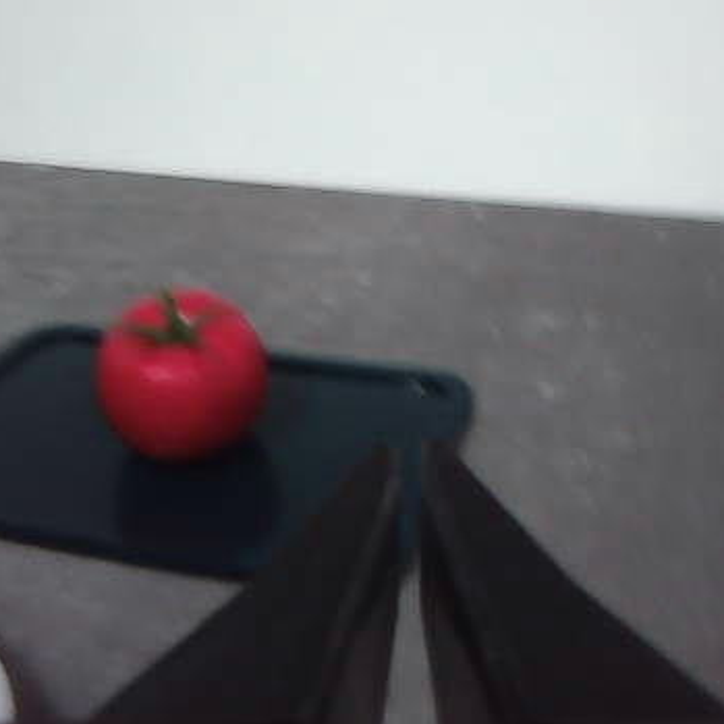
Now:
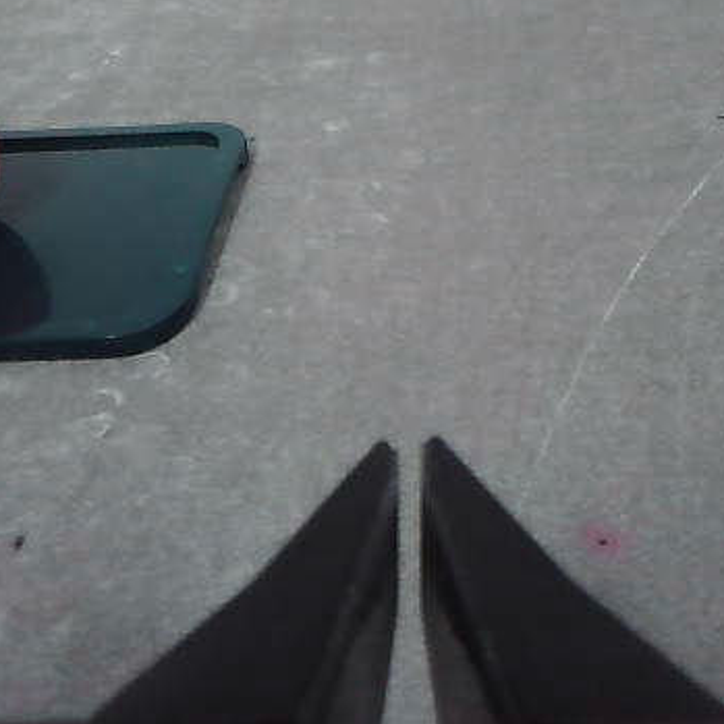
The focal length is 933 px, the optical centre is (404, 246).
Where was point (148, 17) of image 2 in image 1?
[392, 249]
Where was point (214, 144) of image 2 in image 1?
[443, 393]
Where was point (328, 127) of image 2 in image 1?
[545, 392]
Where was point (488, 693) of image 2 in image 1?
on the gripper
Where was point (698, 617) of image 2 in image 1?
out of view
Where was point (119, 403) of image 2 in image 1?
hidden
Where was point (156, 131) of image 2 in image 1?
[393, 372]
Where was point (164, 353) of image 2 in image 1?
hidden
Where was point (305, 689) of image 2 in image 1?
on the gripper
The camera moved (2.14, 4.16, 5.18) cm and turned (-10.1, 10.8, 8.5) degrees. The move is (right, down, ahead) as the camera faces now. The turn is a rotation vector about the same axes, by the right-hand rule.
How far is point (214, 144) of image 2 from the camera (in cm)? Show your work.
In image 1: (443, 393)
Lens distortion: small
With the camera's turn undone = (443, 393) rotated by (10.1, -10.8, -8.5) degrees = (276, 234)
Shift in y = 234 - 144 = 90 px
Pixels from centre = 234 - 246 = -12 px
Depth = (focal length * move down - pixels from centre * move ahead) / shift = (933 * 4.16 - (-12) * 5.18) / 90 = (3881.28 - (-62.16)) / 90 = 3943.44 / 90 = 43.8 cm
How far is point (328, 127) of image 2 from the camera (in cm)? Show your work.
In image 1: (545, 392)
Lens distortion: small
With the camera's turn undone = (545, 392) rotated by (10.1, -10.8, -8.5) degrees = (375, 217)
Shift in y = 217 - 127 = 90 px
Pixels from centre = 217 - 246 = -29 px
Depth = (focal length * move down - pixels from centre * move ahead) / shift = (933 * 4.16 - (-29) * 5.18) / 90 = (3881.28 - (-150.22)) / 90 = 4031.5 / 90 = 44.8 cm
